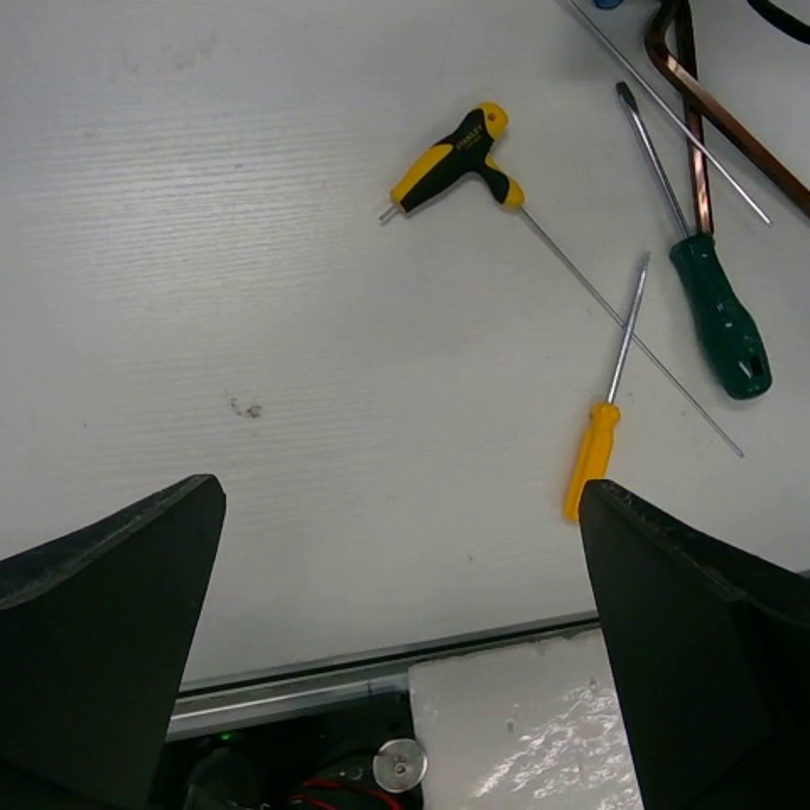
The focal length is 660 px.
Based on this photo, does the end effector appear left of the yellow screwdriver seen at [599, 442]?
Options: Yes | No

Yes

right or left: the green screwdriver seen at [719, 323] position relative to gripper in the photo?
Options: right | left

right

